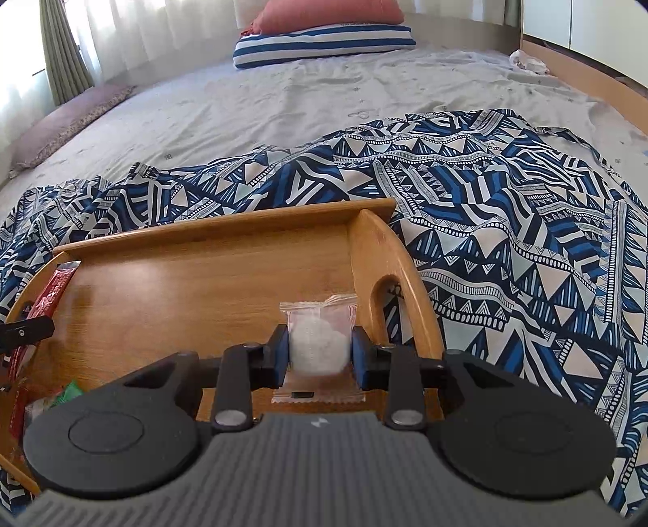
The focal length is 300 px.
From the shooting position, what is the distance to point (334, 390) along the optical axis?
0.130m

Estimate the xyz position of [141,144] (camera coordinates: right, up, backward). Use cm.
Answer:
(-36.4, 23.3, -50.3)

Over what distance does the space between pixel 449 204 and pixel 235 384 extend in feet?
0.813

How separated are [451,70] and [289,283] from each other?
0.764 metres

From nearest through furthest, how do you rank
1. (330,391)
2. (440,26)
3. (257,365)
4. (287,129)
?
1. (257,365)
2. (330,391)
3. (287,129)
4. (440,26)

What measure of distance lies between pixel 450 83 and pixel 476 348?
0.611m

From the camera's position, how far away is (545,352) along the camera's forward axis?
152mm

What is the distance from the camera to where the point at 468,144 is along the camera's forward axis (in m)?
0.321

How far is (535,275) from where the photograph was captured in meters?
0.190

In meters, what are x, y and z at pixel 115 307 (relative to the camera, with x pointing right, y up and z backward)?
(-0.173, -0.041, -0.210)

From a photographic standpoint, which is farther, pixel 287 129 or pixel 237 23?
pixel 237 23

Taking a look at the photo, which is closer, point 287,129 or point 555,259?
point 555,259

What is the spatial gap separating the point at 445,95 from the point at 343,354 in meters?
0.547

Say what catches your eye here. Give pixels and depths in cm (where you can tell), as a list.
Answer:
- red stick [55,284]
- white sweet [318,345]: 12.6 cm

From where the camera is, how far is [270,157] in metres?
0.327

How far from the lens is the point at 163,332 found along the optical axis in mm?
191

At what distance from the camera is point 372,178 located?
298mm

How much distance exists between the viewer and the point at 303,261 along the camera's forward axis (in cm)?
22.3
